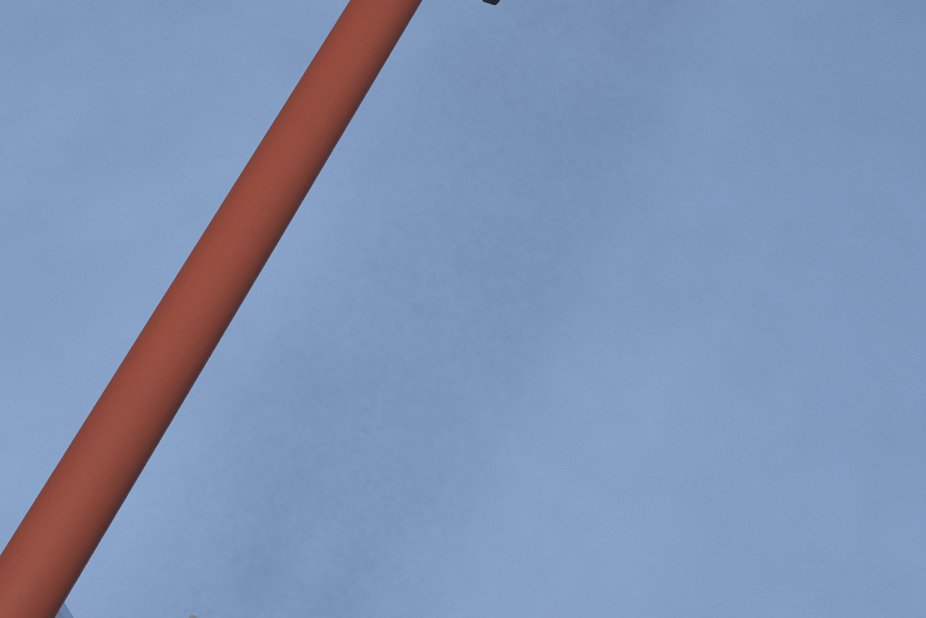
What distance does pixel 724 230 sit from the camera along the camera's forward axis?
475mm

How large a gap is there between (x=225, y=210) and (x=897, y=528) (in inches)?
10.30

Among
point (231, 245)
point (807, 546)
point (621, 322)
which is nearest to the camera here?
point (231, 245)

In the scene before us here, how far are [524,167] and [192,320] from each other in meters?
0.26

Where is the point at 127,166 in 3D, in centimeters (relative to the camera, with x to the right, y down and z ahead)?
(-12.5, -5.3, 49.0)

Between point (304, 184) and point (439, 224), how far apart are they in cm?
21.0

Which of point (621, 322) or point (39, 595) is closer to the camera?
point (39, 595)

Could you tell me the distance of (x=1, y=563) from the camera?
22.6 cm

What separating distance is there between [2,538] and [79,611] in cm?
3.7

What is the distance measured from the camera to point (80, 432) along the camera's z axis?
239 mm

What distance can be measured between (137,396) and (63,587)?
36mm

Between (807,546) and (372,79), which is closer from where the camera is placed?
(372,79)

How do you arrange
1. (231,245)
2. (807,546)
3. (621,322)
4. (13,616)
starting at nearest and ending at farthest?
(13,616)
(231,245)
(807,546)
(621,322)

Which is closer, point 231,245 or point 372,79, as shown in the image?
point 231,245

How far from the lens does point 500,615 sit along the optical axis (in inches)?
16.04

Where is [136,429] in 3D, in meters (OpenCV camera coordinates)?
(-0.059, 0.022, 0.239)

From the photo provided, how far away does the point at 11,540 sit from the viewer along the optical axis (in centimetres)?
22.9

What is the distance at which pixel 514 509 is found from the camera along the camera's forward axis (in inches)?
16.70

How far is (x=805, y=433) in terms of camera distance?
0.44 meters

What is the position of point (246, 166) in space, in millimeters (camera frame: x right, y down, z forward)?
(-44, -29, 268)

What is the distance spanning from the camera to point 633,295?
462 mm

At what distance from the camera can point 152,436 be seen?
0.792 ft

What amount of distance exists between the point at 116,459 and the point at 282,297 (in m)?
0.23
